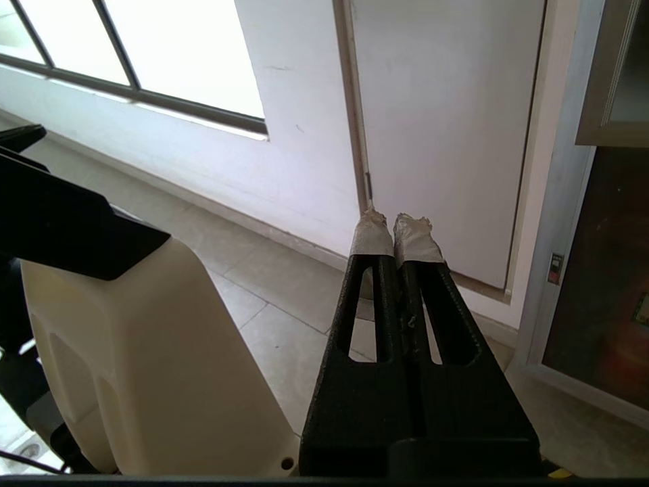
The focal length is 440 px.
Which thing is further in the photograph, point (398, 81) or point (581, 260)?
point (398, 81)

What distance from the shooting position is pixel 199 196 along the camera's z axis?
239.6 centimetres

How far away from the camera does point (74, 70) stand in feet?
8.59

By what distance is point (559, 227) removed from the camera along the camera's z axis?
0.86 metres

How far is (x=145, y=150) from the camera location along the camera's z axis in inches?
98.57

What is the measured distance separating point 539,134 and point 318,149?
0.76 m

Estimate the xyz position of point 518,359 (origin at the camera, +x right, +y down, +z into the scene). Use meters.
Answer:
(0.537, 0.319, 1.170)

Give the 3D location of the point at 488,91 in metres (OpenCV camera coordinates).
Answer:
(0.398, -0.368, 1.032)

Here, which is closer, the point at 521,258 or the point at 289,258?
the point at 521,258

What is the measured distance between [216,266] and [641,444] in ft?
5.51

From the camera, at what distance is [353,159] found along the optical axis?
4.743ft

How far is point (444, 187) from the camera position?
1293 millimetres

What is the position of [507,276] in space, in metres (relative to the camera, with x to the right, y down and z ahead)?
(0.574, 0.104, 1.334)

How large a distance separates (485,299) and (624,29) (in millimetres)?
1084

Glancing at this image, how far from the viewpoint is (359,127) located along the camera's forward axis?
1.38 metres

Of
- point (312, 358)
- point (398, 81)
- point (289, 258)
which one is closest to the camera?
point (398, 81)

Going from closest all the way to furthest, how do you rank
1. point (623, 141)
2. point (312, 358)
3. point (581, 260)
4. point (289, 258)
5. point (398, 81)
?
point (623, 141) < point (581, 260) < point (398, 81) < point (312, 358) < point (289, 258)

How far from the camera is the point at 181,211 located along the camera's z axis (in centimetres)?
242.4

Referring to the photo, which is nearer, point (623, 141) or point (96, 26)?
point (623, 141)

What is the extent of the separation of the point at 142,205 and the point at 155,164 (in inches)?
9.68

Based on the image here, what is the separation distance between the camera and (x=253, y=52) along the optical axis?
1.47 m

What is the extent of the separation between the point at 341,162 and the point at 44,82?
2439mm

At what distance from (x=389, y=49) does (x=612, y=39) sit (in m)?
0.77
